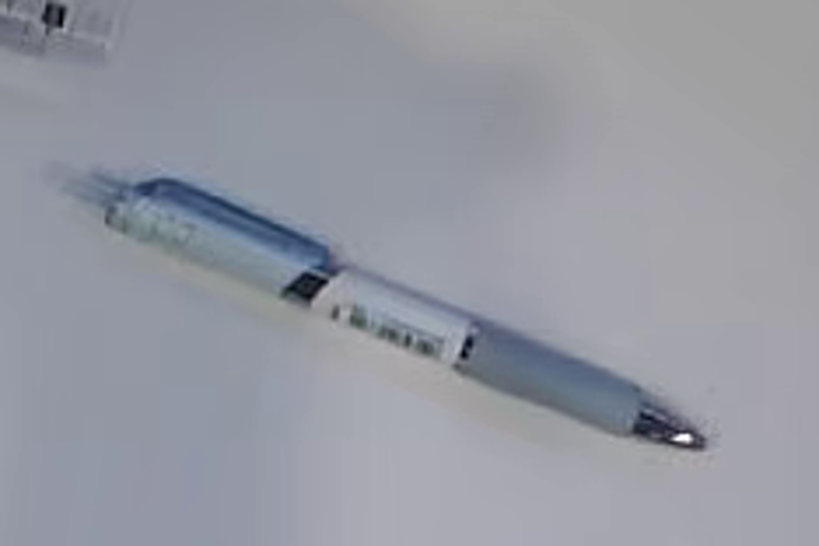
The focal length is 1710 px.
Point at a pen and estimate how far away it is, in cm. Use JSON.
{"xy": [166, 215], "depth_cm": 37.5}
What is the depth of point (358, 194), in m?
0.384
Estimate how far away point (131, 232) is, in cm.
38.0
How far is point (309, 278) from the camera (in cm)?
37.2
